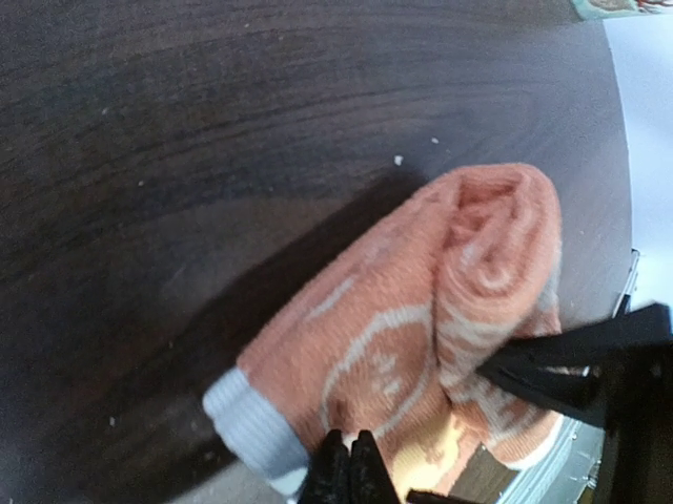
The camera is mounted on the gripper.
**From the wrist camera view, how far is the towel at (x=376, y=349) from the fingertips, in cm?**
3.2 centimeters

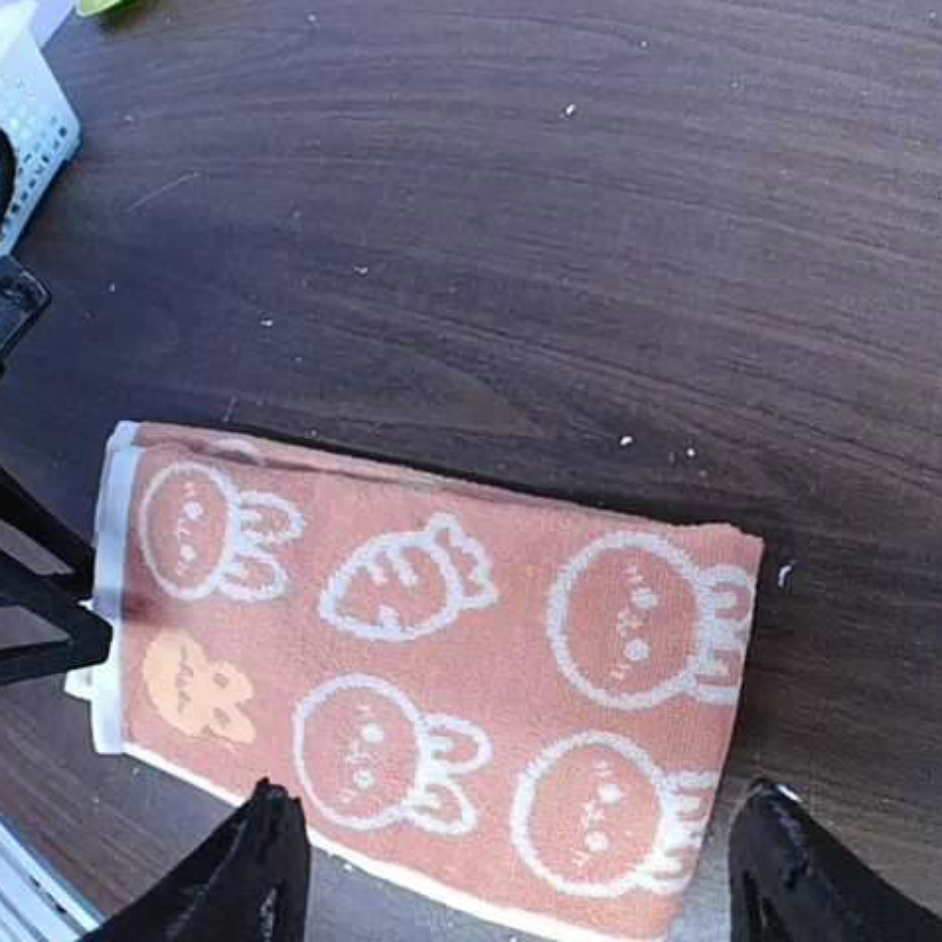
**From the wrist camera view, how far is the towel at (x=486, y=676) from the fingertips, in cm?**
10.2 centimeters

